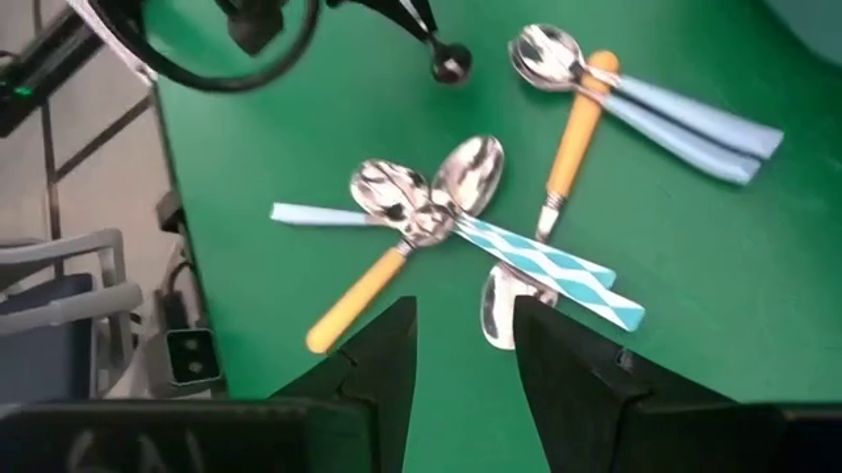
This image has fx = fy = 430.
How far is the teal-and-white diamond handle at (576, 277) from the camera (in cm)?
24.0
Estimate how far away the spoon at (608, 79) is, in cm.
23.6
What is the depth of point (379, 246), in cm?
30.2
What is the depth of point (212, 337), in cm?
34.5
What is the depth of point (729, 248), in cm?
22.1
